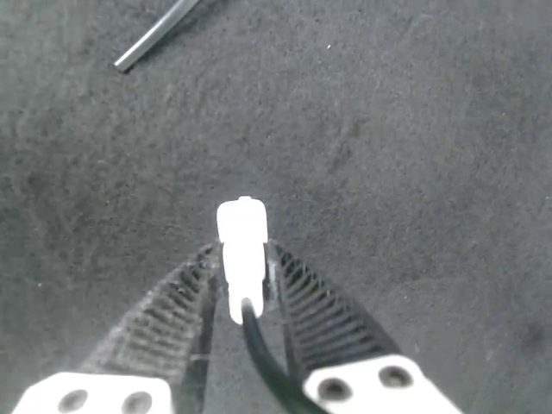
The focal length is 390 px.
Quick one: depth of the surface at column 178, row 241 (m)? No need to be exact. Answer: 0.15 m.
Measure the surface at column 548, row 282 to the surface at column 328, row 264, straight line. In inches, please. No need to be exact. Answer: 4 in.
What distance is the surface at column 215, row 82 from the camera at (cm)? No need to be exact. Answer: 14 cm.
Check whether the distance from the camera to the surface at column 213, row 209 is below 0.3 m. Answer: Yes.
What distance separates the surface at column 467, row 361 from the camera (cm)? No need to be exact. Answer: 17 cm.
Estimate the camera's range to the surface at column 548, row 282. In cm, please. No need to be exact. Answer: 17 cm.
